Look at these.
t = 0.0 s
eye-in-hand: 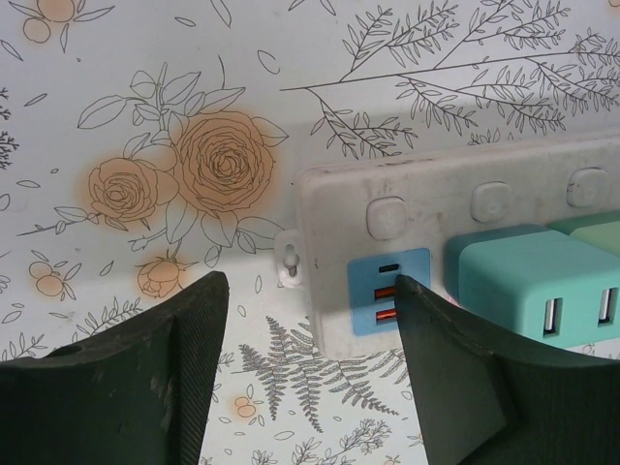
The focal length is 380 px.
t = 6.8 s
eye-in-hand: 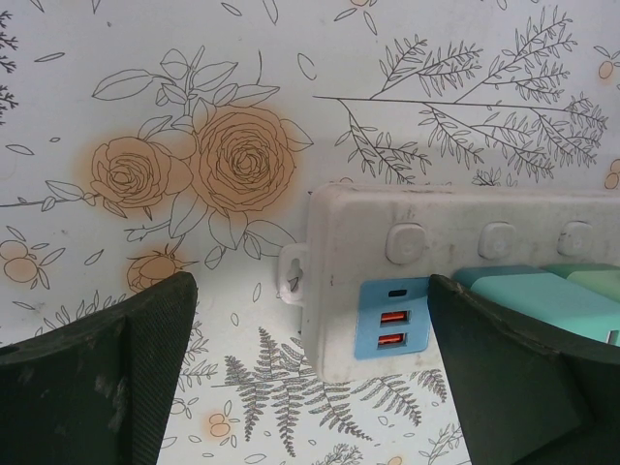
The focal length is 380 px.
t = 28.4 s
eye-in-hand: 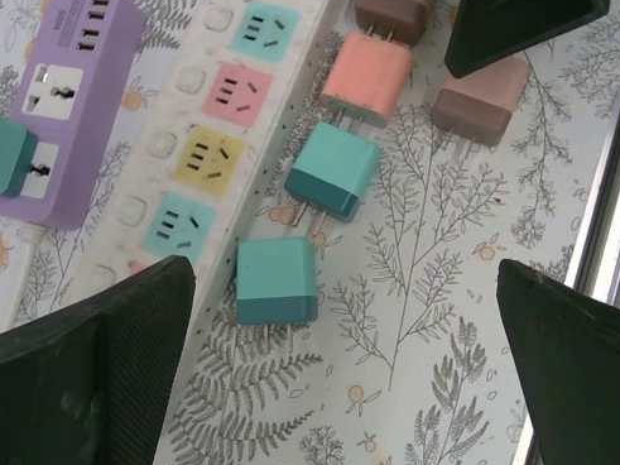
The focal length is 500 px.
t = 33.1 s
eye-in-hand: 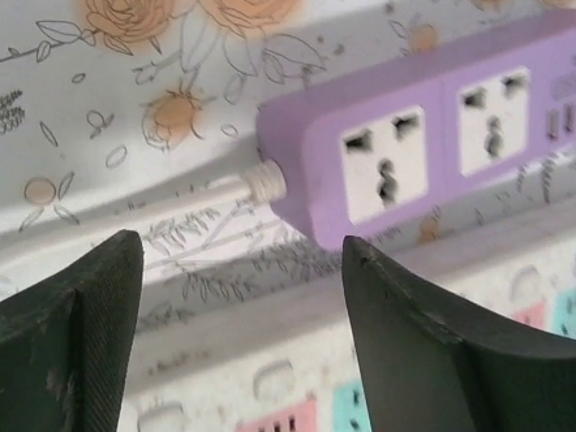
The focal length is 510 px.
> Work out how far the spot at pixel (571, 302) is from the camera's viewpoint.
0.27 metres.
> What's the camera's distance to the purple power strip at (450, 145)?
0.19 metres.
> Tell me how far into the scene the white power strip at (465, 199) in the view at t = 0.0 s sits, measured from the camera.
0.14 metres.
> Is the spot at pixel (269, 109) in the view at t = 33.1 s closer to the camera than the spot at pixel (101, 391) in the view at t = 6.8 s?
No.
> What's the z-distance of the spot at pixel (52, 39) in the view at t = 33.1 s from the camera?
0.14 metres.
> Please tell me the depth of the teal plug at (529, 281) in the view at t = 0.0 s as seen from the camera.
0.11 metres.
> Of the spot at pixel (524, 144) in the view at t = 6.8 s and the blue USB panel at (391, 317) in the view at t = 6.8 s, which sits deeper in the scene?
The spot at pixel (524, 144) in the view at t = 6.8 s.
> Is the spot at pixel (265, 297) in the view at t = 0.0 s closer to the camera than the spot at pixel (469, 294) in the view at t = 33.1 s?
Yes.
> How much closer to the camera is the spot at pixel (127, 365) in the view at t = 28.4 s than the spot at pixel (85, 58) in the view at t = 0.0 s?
0.03 metres.
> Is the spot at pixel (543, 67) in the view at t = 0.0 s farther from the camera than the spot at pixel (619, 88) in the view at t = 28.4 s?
No.
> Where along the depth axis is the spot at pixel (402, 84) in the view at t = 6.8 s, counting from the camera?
0.16 metres.
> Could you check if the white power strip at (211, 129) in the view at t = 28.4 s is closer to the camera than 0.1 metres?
No.
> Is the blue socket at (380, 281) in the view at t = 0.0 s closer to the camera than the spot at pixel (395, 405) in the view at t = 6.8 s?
Yes.
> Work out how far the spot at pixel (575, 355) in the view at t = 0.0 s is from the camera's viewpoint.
0.07 metres.
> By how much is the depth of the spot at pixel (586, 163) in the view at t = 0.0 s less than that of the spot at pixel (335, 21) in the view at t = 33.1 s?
0.03 metres.
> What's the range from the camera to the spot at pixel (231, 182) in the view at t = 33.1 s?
0.18 metres.
